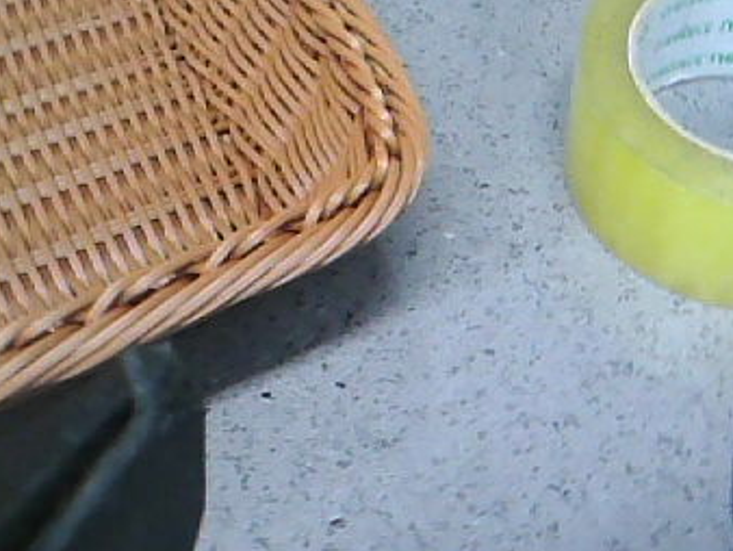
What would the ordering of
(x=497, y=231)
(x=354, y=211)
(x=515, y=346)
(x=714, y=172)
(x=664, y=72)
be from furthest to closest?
1. (x=664, y=72)
2. (x=497, y=231)
3. (x=515, y=346)
4. (x=714, y=172)
5. (x=354, y=211)

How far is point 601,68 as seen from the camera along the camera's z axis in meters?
0.290

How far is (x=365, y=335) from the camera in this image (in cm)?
30.3

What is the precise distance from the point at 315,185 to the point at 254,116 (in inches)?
1.51

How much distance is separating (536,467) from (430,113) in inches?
4.94

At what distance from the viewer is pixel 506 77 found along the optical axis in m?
0.355

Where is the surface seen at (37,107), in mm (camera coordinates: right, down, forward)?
(-99, -52, 337)

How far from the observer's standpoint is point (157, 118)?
13.12 inches

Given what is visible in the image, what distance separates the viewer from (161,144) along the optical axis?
32.7 cm

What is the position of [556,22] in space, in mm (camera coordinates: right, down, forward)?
(67, -90, 368)

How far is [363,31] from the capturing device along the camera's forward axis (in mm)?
275

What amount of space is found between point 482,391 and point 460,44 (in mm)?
133

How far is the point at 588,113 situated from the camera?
0.951 feet

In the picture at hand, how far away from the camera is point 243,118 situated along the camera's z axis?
1.050 feet

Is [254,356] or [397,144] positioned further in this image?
[254,356]

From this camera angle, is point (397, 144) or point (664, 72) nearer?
point (397, 144)

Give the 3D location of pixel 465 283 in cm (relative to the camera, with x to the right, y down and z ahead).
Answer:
(2.9, 0.2, 31.0)

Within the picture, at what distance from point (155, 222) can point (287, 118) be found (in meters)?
0.050

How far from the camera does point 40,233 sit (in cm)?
31.2

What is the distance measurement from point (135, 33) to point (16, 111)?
0.045m

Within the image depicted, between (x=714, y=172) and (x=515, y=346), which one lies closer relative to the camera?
(x=714, y=172)

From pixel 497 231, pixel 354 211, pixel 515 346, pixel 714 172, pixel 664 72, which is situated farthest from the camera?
pixel 664 72

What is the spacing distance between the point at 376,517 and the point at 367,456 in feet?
0.053
